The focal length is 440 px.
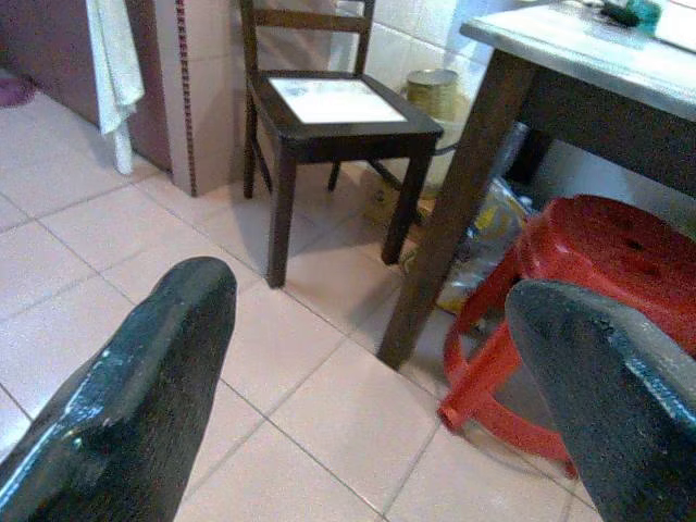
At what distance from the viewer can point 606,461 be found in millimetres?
72

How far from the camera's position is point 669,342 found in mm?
70

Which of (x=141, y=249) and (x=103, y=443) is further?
(x=141, y=249)

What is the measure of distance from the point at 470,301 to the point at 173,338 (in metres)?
0.972

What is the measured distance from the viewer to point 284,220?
96.5 centimetres

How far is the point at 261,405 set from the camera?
87.8cm

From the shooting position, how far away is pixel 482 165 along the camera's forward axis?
25.15 inches

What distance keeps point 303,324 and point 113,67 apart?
2.563 ft

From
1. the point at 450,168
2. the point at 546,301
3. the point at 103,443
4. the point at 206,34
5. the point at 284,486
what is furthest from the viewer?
the point at 206,34

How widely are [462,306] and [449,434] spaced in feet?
0.916

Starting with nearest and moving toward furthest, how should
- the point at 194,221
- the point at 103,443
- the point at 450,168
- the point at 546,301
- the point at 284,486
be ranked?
1. the point at 103,443
2. the point at 546,301
3. the point at 450,168
4. the point at 284,486
5. the point at 194,221

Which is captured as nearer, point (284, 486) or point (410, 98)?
point (284, 486)

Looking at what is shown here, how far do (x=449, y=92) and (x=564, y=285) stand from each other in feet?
3.822

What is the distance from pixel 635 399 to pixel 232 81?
1.260 m

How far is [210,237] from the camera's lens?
1176mm

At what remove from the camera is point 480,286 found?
3.207 ft

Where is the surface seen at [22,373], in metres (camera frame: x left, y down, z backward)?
(0.620, 0.216, -0.828)

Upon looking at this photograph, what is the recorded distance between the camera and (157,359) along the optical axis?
6.5 cm

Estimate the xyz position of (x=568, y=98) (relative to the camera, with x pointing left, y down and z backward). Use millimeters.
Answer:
(-262, -194, -538)

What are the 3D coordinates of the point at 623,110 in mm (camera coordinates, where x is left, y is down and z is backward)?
(-310, -170, -507)

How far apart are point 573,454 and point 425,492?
2.729ft

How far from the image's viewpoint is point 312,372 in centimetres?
94.8

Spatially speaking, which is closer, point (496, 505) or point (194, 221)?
point (496, 505)
